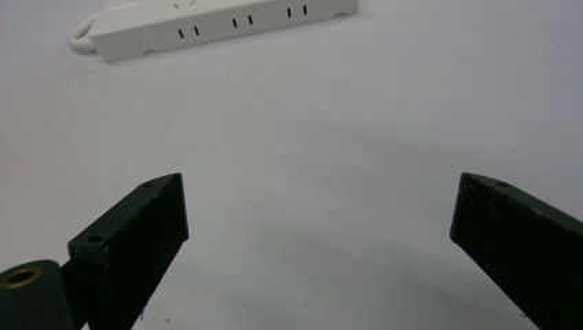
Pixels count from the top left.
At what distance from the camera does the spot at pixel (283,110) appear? That's 0.182 meters.
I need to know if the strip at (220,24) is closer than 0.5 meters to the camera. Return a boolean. true
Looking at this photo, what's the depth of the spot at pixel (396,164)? The camera is 0.148 meters from the spot at pixel (396,164).
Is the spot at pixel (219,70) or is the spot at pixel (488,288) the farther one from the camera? The spot at pixel (219,70).
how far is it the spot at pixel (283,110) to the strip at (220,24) Just about 0.107 meters.
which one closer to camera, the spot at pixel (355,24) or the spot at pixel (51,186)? The spot at pixel (51,186) is closest.
